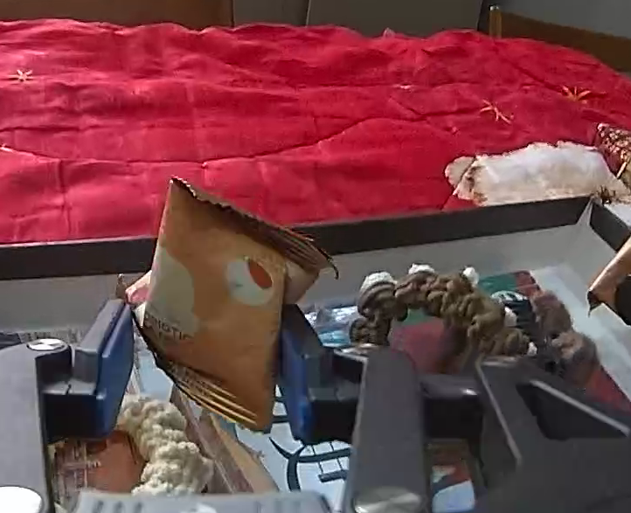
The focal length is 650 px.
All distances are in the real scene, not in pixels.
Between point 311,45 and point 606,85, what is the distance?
289 millimetres

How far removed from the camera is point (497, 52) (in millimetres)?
593

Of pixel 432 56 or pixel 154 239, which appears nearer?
pixel 154 239

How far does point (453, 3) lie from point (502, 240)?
4.398ft

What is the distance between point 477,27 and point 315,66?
3.915 ft

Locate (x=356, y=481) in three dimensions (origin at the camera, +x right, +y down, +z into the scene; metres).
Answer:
(0.005, 0.026, 0.072)

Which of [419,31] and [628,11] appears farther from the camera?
[419,31]

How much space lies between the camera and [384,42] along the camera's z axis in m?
0.570

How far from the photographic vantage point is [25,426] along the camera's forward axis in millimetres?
77

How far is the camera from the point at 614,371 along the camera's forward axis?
0.258 meters

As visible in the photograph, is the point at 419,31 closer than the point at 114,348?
No

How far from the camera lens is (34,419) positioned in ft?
0.259

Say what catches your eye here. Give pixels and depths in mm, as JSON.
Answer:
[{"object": "shallow black-rimmed cardboard box", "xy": [425, 224], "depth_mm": 275}, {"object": "red quilted bear-print cloth", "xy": [50, 111], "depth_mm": 367}, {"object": "small orange-brown foil snack packet", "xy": [218, 304], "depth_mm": 142}]

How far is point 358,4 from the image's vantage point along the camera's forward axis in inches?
54.78

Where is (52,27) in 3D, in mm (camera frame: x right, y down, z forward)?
(-201, -176, 452)

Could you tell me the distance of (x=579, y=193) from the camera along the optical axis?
1.284 feet

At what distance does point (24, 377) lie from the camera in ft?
0.296

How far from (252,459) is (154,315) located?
0.263 ft
